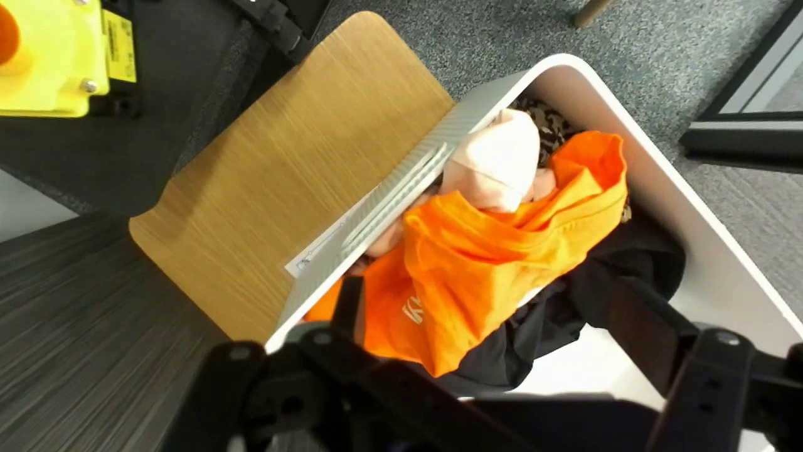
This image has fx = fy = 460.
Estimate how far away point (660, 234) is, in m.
0.382
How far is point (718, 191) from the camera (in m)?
1.232
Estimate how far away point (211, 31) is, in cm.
31.3
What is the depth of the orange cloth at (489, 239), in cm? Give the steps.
Real size ≈ 7.4 cm
Edge pixels: (450, 193), (531, 289)
Size in pixels = √((531 - 450)² + (289 - 193)²) = 126 px
Distance = focal length × real size / size in pixels = 460 × 7.4 / 126 = 27.0 cm
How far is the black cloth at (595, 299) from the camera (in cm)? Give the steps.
Real size ≈ 20.9 cm
Edge pixels: (490, 391), (670, 235)
Size in pixels = √((670 - 490)² + (391 - 235)²) = 238 px
Distance = focal length × real size / size in pixels = 460 × 20.9 / 238 = 40.4 cm
